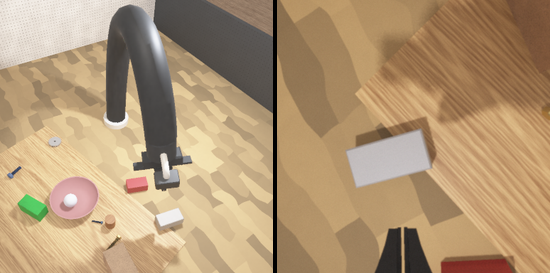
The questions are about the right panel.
Input: What is the distance between the camera and the block located at (389, 158)? A rough figure will do.
Output: 8 inches
Input: Tell me the distance between the camera and the spot at pixel (535, 264). A rough figure will do.
Output: 9 inches
Input: Please estimate how far the block located at (389, 158) lies from the spot at pixel (526, 236). A rough figure will do.
Output: 6 inches
Input: If you measured straight from the spot at pixel (535, 264) to the spot at pixel (517, 114) with a ruler, what would you get? A rough figure will do.
Output: 5 inches
Input: Need depth of the spot at pixel (526, 236) from the camera. A rough figure will do.
Output: 9 inches
Input: What is the depth value of the spot at pixel (396, 193)? A rough figure will do.
Output: 10 inches
